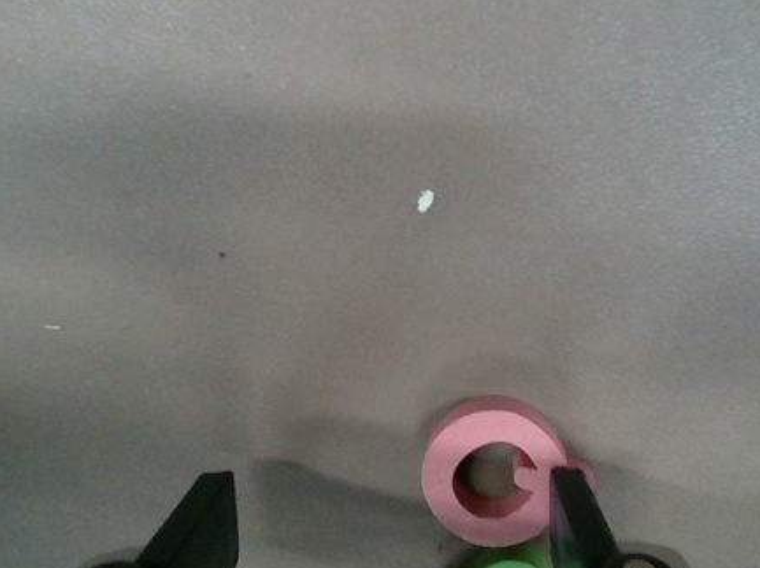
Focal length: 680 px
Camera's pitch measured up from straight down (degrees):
15°
